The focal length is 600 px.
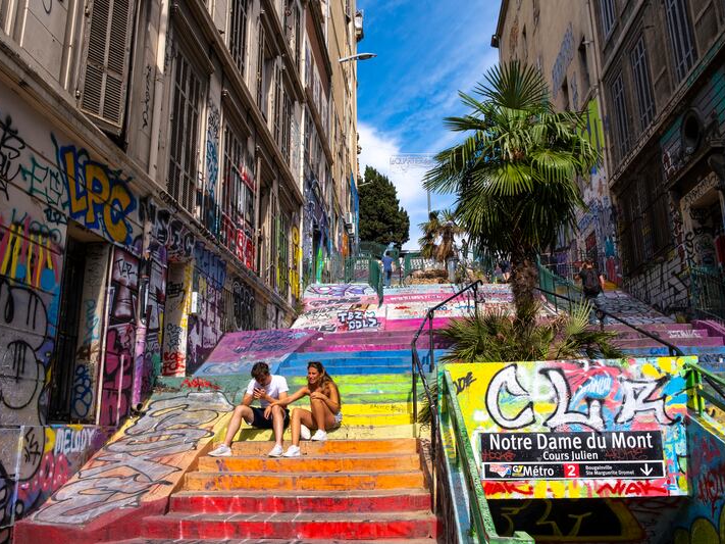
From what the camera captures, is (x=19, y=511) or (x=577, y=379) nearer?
(x=19, y=511)

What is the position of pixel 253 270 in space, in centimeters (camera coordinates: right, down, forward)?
(-266, -2, 1469)

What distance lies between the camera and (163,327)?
32.4 feet

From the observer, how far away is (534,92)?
10.9 meters

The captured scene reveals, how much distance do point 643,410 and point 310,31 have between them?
2193cm

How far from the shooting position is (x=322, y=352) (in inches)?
442

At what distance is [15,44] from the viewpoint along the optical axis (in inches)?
245

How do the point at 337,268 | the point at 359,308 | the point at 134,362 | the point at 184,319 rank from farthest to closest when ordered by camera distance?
the point at 337,268
the point at 359,308
the point at 184,319
the point at 134,362

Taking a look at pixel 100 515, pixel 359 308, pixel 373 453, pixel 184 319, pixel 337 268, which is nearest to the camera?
pixel 100 515

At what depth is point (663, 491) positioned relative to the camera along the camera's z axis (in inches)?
288

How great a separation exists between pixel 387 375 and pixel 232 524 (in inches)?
171

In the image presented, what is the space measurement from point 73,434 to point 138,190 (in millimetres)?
3542

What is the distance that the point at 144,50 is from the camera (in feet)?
30.2

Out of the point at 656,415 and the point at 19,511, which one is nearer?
the point at 19,511

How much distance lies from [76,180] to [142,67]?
2.79 m

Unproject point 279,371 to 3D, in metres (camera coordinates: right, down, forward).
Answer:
(-1.39, 1.66, 10.14)

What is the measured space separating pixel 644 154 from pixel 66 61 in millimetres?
16709

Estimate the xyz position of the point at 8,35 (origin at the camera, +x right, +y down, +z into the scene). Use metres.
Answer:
(-3.61, -2.41, 6.14)

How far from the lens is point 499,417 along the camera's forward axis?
7547 millimetres

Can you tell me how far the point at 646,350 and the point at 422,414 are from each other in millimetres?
5229

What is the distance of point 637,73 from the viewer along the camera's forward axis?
1937 cm

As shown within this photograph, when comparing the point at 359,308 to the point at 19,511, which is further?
the point at 359,308

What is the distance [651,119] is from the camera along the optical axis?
59.8 feet
